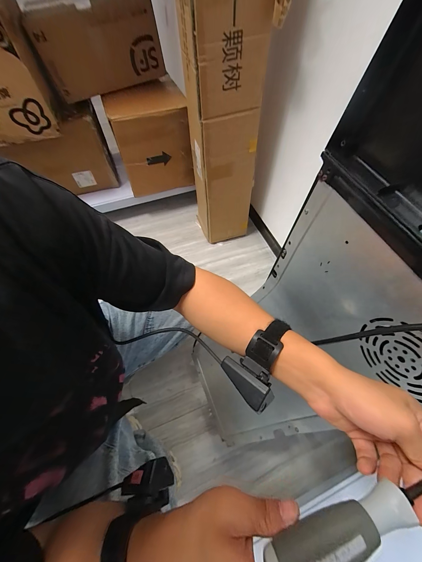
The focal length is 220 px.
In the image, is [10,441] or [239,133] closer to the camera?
[10,441]

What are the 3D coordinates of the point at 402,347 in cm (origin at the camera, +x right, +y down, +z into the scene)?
(21.6, 7.5, 24.9)

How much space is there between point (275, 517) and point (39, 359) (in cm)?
24.7

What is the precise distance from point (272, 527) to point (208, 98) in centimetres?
81.5

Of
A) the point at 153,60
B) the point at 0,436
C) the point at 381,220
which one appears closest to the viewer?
the point at 0,436

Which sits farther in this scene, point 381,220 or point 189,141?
point 189,141

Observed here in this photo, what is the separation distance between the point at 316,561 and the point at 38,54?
1220 mm

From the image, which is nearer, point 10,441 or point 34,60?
point 10,441

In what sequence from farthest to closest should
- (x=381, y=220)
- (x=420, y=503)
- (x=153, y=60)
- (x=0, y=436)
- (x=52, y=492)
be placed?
1. (x=153, y=60)
2. (x=52, y=492)
3. (x=381, y=220)
4. (x=0, y=436)
5. (x=420, y=503)

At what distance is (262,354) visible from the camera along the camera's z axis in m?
0.252

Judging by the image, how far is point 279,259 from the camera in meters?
0.433

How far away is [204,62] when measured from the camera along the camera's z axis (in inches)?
21.34

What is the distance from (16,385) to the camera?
20.0 cm

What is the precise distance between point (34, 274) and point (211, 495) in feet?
0.804

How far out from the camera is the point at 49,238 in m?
0.200

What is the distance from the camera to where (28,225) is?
0.189 metres

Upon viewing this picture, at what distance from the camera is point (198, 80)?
0.565 m

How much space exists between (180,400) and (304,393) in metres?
0.651

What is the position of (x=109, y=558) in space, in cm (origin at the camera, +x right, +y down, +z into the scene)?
(-9.7, 26.6, 21.1)

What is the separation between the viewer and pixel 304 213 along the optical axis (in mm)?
325

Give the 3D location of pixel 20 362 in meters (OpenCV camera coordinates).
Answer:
(-0.173, 0.074, 0.200)

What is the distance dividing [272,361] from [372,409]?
9.4 centimetres

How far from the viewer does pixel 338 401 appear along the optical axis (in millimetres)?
208
